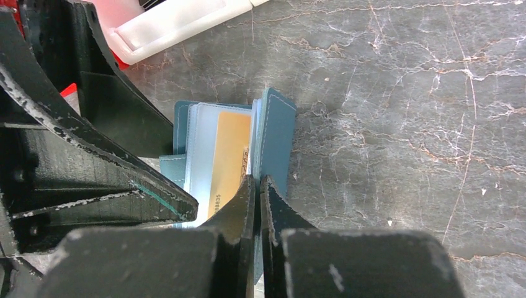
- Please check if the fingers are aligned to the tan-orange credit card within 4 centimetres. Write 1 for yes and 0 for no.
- 1
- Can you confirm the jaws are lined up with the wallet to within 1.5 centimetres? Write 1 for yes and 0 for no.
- 0
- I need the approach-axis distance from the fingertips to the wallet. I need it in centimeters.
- Only counting the approach direction, the wallet is forward of the fingertip plane by 2.0 centimetres.
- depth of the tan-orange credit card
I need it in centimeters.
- The camera is separated from the tan-orange credit card by 15.5 centimetres.
